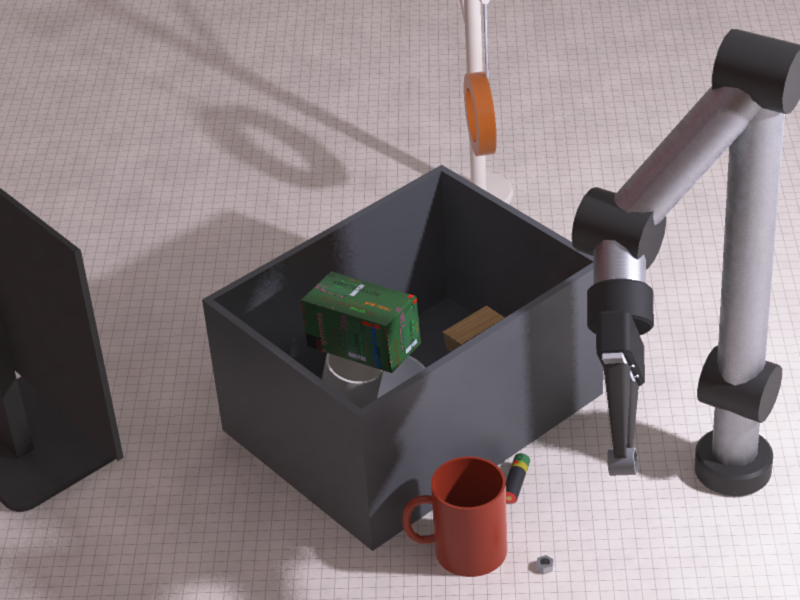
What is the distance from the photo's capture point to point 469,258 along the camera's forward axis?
8.278 feet

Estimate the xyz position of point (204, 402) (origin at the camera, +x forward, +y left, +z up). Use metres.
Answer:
(2.475, 0.259, -0.136)

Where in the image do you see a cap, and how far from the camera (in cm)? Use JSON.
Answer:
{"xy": [622, 463], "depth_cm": 191.6}

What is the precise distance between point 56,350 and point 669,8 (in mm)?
1443

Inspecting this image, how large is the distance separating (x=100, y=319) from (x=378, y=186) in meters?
0.485

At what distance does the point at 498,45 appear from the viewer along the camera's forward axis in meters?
3.129

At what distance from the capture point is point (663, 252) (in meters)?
2.670

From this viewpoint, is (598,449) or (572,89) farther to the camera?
(572,89)

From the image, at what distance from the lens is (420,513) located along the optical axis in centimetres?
228.3

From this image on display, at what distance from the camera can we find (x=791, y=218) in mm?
2715

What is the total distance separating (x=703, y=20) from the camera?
3.155m

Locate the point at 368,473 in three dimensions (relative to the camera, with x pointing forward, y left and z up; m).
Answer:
(2.172, 0.037, -0.202)

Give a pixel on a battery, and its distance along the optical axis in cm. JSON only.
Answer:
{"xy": [516, 477], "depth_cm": 230.5}

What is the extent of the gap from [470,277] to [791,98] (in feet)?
2.332

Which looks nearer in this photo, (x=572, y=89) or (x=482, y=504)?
(x=482, y=504)

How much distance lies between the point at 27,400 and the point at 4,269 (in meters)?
0.343

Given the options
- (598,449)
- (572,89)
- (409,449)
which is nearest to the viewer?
(409,449)

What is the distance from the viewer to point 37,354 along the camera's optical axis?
223.4cm

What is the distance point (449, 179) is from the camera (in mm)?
2471
